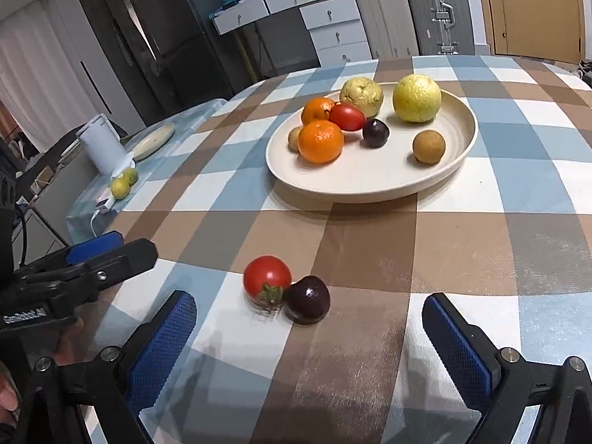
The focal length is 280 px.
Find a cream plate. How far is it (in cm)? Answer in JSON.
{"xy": [453, 164], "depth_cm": 16.6}
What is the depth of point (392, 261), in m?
0.166
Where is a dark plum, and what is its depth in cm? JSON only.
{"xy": [307, 299], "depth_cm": 14.4}
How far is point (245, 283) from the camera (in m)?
0.163
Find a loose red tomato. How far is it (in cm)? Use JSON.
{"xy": [267, 277], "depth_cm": 15.5}
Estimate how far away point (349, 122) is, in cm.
24.4
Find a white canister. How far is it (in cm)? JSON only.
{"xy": [102, 148], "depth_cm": 83.2}
